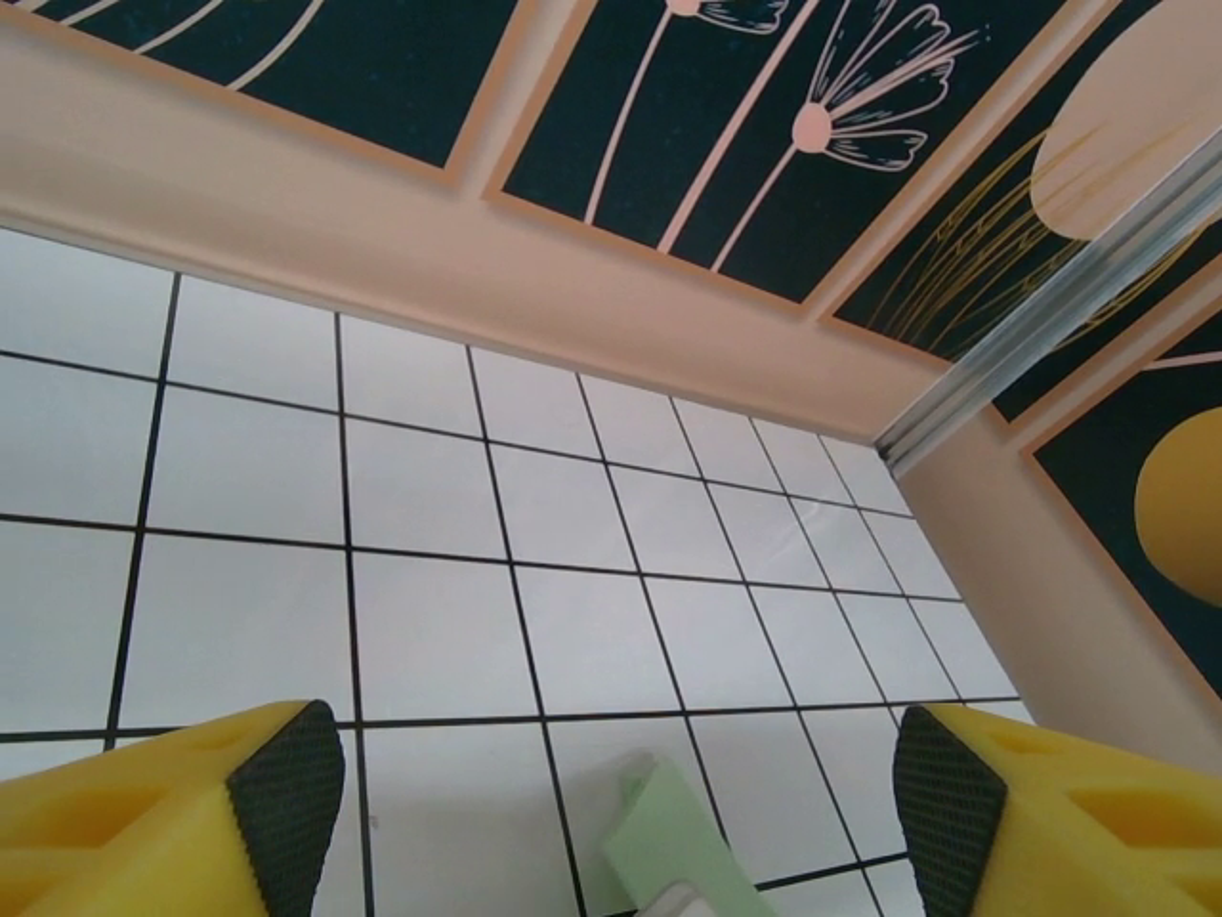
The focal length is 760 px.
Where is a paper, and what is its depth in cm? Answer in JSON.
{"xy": [678, 841], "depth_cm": 40.2}
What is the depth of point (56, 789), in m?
0.069
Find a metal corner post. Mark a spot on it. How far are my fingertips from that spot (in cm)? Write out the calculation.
Where the fingertips would meet: pixel (618, 738), depth: about 9.4 cm
Metal corner post: pixel (1032, 325), depth: about 79.0 cm
Ahead = object depth - fingertip depth = 79.0 - 9.4 = 69.6 cm
Right of the fingertips: about 44.6 cm
Down from the fingertips: about -17.9 cm
Distance = sqrt(ahead^2 + right^2 + down^2) = sqrt(69.6^2 + 44.6^2 + (-17.9)^2) = 84.6 cm
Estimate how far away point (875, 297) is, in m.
0.718
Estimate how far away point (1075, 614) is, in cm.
72.9
